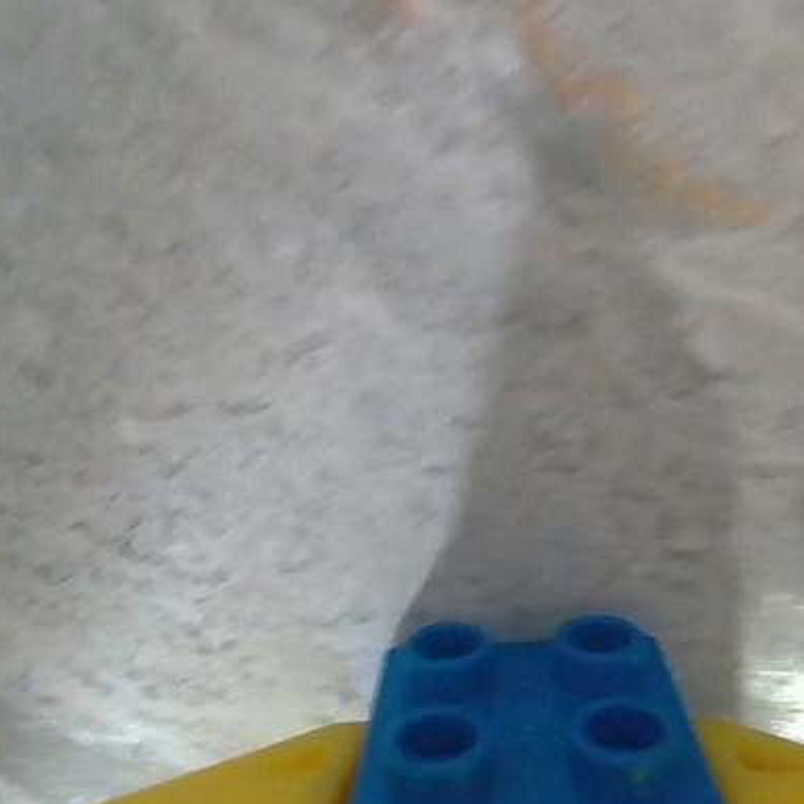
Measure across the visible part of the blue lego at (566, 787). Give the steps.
True size ~ 3.2 cm
Endpoints: (354, 787), (717, 787)
Size in pixels = 717 - 354 = 363 px
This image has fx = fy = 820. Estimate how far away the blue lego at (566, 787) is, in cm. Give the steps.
Distance = focal length * true size / size in pixels = 820 * 3.2 / 363 = 7.2 cm
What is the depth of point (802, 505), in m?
0.092
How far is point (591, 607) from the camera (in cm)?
9.4
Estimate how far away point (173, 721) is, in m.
0.095
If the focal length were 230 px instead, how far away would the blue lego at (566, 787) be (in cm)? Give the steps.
Distance = focal length * true size / size in pixels = 230 * 3.2 / 363 = 2.0 cm
